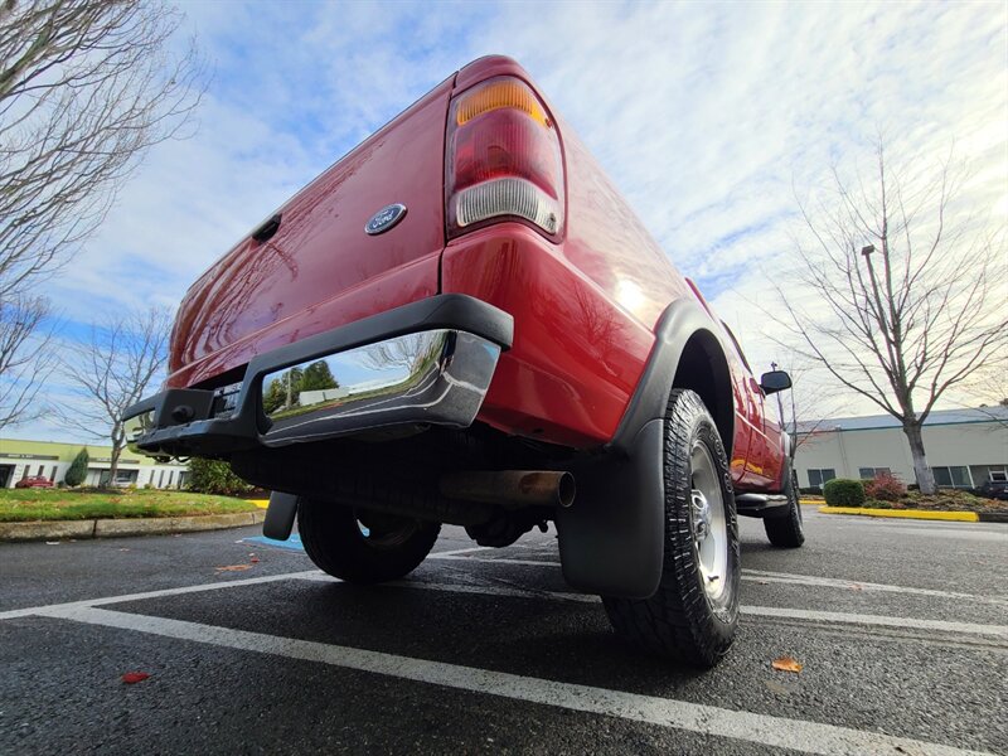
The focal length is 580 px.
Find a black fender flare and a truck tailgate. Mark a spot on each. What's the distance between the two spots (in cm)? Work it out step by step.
Black fender flare: at (635, 469), depth ~ 127.0 cm
Truck tailgate: at (324, 253), depth ~ 137.1 cm
Gap across the image ~ 86.2 cm
Depth gap = 137.1 - 127.0 = 10.1 cm
Straight-line distance = sqrt(gap across the image**2 + depth gap**2) = sqrt(86.2**2 + 10.1**2) = 86.8 cm
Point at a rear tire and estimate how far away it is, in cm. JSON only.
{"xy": [691, 548], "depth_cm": 137.3}
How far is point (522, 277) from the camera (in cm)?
104.8
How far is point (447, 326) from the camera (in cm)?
95.1
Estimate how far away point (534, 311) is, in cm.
106.4
